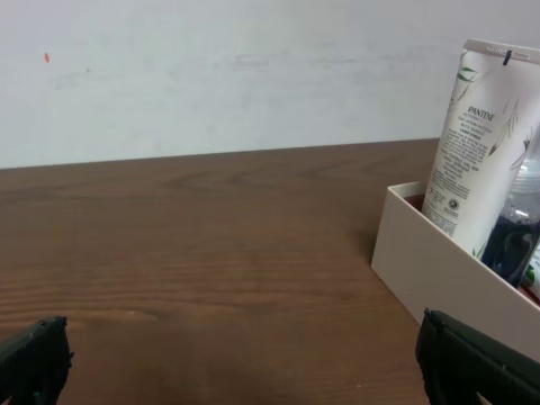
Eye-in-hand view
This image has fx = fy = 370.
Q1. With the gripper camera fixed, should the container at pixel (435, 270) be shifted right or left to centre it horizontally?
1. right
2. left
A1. 2.

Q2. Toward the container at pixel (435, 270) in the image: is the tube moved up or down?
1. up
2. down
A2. 2.

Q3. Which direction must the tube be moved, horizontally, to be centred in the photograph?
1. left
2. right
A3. 1.

